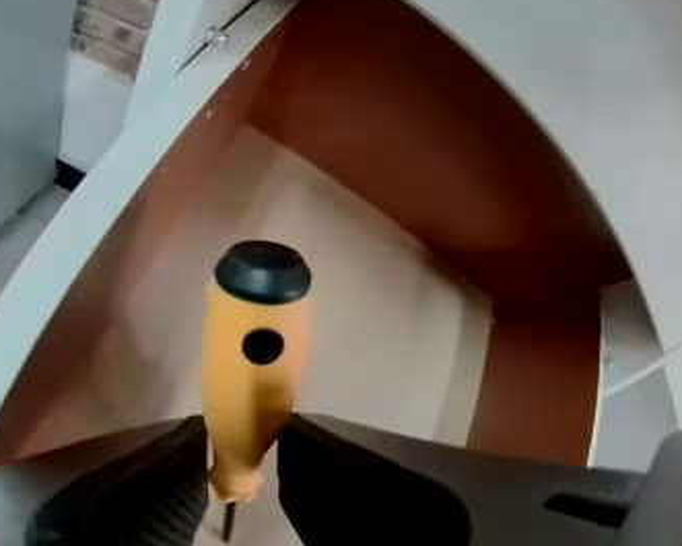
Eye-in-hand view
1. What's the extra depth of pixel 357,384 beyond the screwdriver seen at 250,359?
12.8 centimetres
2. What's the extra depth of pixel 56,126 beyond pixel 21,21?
25.2 centimetres
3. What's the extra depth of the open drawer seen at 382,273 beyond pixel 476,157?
5.5 centimetres
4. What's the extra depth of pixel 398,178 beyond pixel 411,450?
14.7 centimetres
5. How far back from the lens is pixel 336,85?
16.6 centimetres
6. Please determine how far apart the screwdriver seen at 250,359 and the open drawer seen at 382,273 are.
16.9 centimetres
